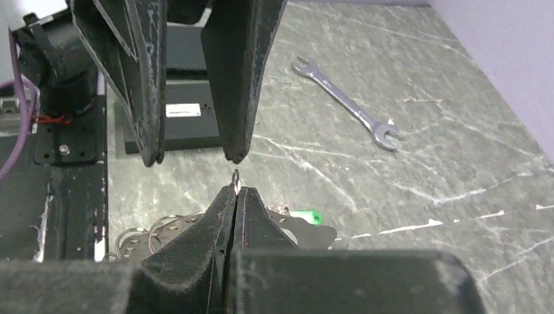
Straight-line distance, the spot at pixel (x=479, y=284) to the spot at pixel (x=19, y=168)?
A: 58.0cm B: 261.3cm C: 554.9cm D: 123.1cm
A: 58.0cm
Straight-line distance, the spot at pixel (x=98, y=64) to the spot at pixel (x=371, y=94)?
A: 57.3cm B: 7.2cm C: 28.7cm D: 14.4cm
A: 57.3cm
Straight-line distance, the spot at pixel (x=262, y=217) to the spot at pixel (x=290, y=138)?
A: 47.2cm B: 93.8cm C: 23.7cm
A: 47.2cm
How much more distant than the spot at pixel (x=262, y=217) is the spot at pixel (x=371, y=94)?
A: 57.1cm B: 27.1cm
A: 57.1cm
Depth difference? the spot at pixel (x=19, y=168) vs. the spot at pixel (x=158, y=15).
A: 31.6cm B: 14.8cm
A: 31.6cm
